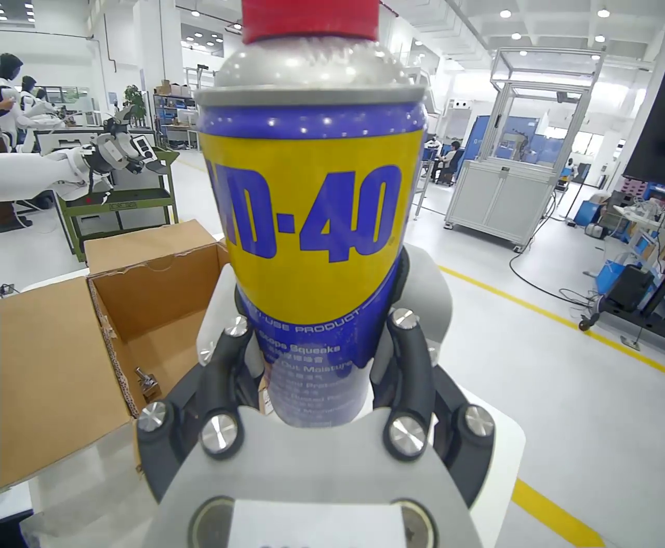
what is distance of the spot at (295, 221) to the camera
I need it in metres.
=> 0.06
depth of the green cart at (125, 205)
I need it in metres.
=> 1.50
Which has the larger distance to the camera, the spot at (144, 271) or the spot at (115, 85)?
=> spot at (115, 85)
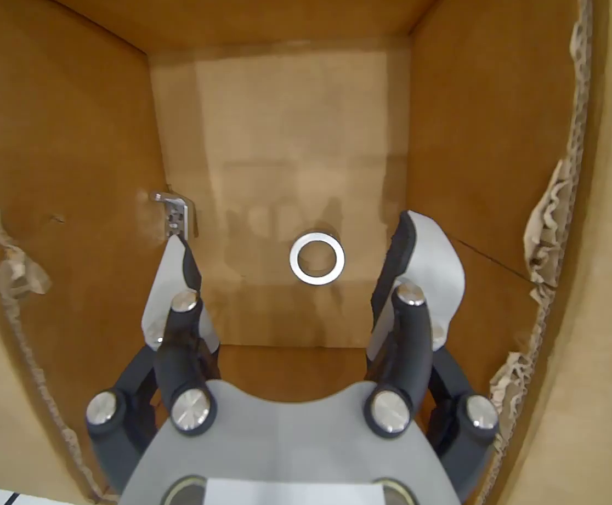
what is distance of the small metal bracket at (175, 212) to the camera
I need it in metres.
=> 0.23
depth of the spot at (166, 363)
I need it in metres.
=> 0.07
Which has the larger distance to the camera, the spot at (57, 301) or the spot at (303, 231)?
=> spot at (303, 231)
